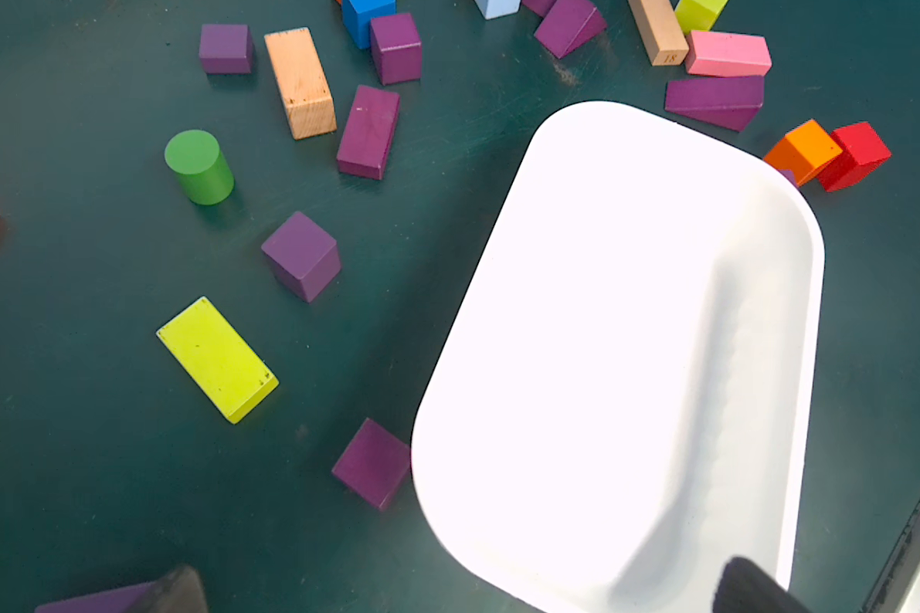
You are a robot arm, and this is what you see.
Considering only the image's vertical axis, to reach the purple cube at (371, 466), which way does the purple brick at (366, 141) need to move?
down
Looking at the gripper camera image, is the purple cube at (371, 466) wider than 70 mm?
no
